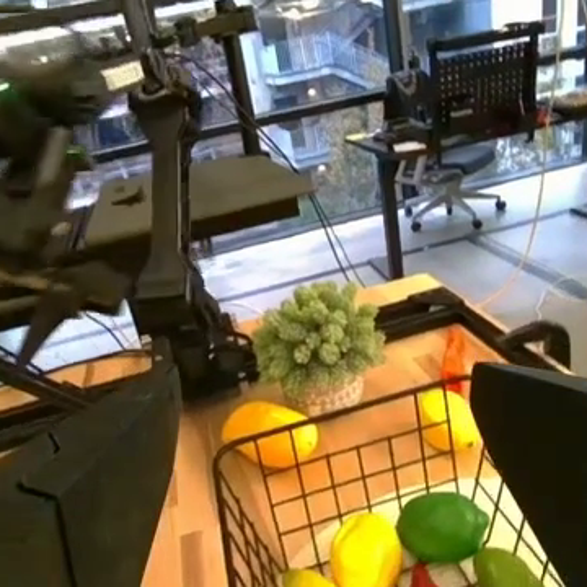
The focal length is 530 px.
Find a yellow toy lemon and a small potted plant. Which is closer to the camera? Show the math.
Yellow toy lemon: pixel (364, 547), depth ≈ 38.0 cm
Small potted plant: pixel (318, 339), depth ≈ 53.6 cm
Comparison: 38.0 < 53.6
Answer: yellow toy lemon
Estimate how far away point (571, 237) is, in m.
3.136
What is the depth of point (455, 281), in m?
2.886
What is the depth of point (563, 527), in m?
0.078
